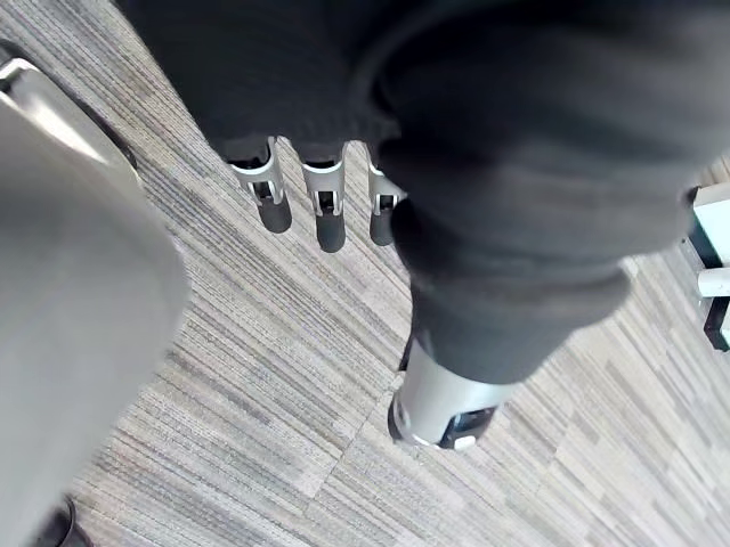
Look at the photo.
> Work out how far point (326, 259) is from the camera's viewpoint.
About 56.8 cm.
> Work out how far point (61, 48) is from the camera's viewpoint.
About 42.0 cm.
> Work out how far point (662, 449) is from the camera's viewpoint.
About 90.5 cm.
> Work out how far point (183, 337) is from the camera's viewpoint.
About 49.1 cm.
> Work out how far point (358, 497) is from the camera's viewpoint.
About 58.2 cm.
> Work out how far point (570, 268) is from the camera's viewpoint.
About 6.3 cm.
